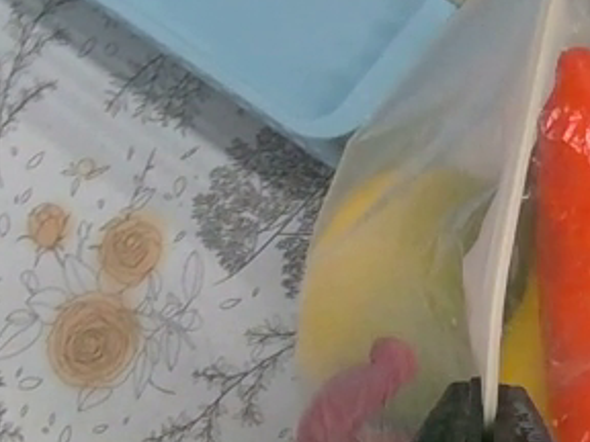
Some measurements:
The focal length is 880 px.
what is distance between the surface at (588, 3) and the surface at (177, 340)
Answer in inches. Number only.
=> 10.0
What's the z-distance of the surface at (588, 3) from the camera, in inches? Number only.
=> 6.5
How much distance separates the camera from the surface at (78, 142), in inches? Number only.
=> 16.5
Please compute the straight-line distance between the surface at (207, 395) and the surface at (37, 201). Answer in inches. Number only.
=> 4.6
